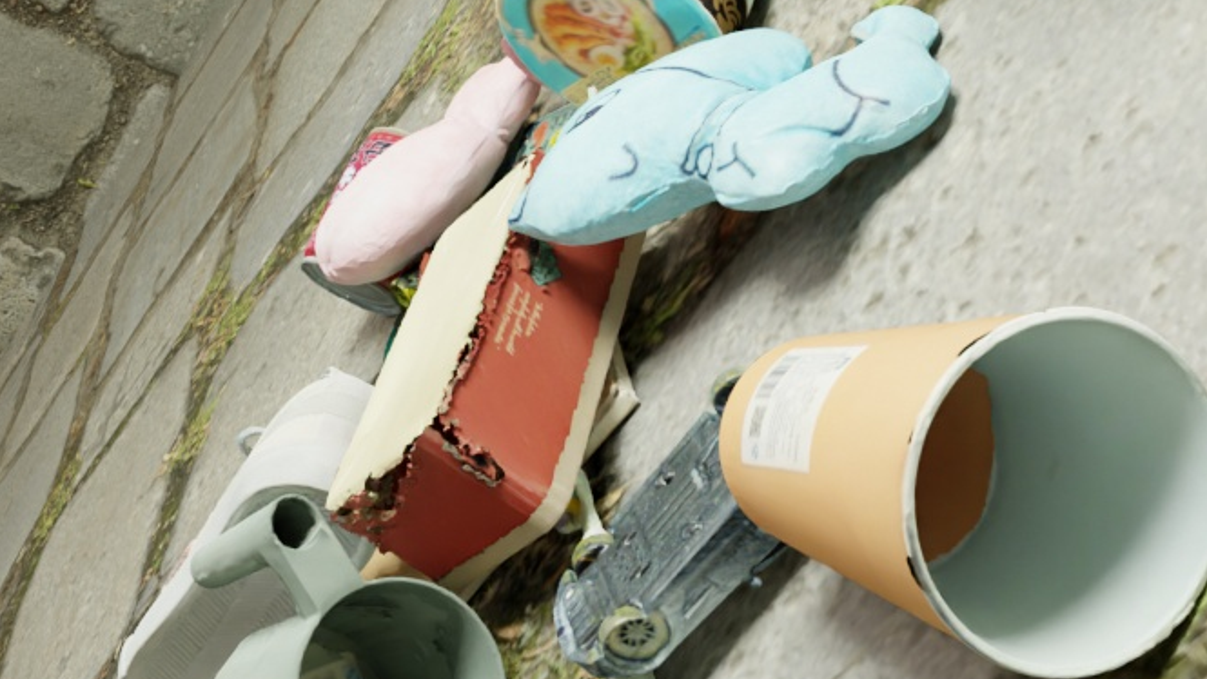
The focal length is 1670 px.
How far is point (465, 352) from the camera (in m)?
0.621
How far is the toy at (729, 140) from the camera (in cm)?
60.5
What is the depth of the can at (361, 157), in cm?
97.4
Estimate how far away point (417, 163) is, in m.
0.857
